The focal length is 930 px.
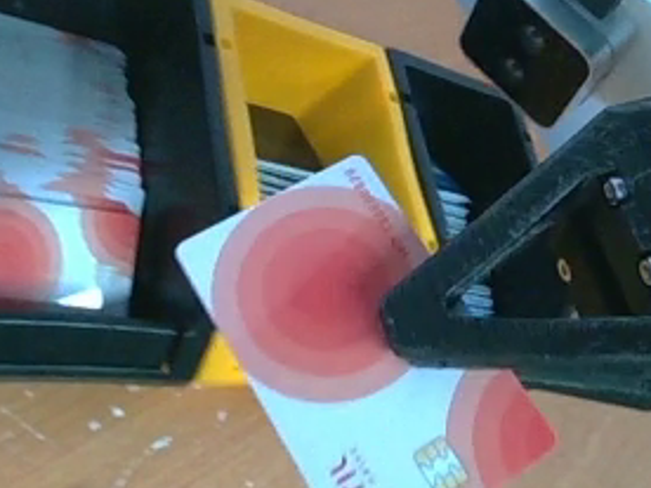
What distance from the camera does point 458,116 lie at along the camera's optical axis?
570 millimetres

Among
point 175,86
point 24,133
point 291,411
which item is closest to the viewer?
point 291,411

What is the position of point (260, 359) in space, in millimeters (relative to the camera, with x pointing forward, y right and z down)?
(213, -14, 25)

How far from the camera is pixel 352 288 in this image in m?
0.22

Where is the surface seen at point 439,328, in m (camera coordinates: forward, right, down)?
(0.212, 0.026, 0.019)

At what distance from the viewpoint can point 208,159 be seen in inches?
15.57

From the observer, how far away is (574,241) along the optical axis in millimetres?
243

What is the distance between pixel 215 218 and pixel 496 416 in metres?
0.20

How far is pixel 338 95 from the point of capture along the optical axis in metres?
0.52

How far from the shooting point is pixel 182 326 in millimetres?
388

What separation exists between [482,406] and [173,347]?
200 mm

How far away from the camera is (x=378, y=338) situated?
21.7cm

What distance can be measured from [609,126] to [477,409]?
2.92 inches

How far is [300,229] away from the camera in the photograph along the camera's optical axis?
22.5 centimetres

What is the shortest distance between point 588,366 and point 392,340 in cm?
4.4

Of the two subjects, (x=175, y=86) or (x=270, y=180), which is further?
(x=270, y=180)

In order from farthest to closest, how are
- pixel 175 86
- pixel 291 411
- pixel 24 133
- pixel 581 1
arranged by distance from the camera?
pixel 175 86, pixel 24 133, pixel 581 1, pixel 291 411

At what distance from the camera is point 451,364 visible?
213mm

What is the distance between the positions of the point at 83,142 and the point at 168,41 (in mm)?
64

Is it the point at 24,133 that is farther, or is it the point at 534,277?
the point at 24,133

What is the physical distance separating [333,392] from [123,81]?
27.8cm

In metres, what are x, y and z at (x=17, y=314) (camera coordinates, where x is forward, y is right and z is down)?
(0.344, -0.112, 0.025)

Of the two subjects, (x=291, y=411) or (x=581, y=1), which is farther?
(x=581, y=1)
